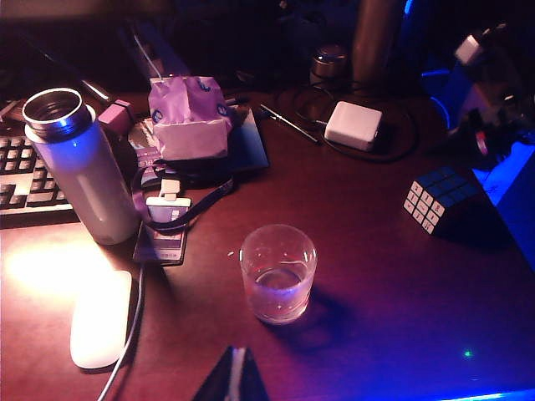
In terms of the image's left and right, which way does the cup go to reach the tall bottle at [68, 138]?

Left.

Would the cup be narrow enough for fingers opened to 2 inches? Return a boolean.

False

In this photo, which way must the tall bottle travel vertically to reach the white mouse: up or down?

Down.

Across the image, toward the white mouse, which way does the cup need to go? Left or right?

Left.

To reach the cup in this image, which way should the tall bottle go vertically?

Down.

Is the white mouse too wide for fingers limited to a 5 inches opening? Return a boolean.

False

